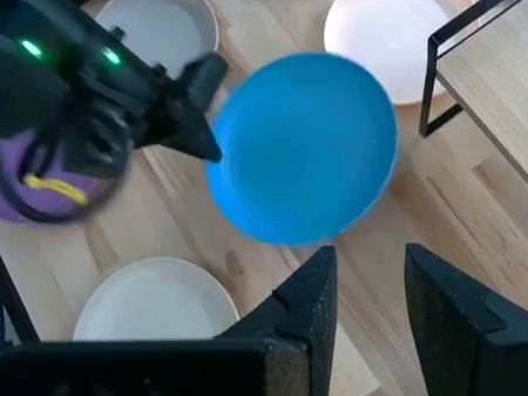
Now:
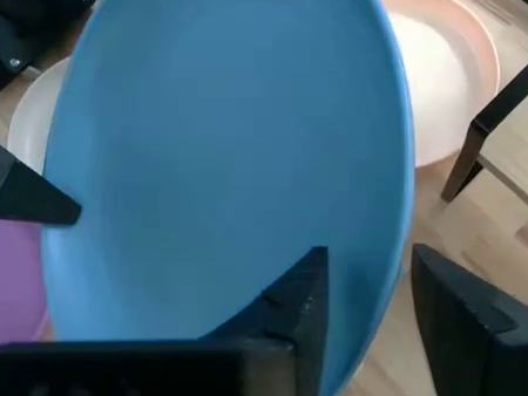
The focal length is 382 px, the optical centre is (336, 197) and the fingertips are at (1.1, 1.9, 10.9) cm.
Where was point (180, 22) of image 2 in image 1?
out of view
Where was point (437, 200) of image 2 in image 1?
[416, 136]
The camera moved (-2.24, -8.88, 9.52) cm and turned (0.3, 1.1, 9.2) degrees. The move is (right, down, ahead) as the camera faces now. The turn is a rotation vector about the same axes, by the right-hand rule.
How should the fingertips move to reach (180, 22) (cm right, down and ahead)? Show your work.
Same point in image 1: out of view, so can't triangulate
Depth ≈ 17.4 cm
Right of the camera ≈ -7.2 cm
Down from the camera ≈ -8.1 cm
From the fingertips = (right, down, depth) - fingertips = (-7.2, -8.1, 17.4) - (1.1, 1.9, 10.9) = (-8.3, -10.0, 6.5) cm
Is that point where the fingertips would close? no
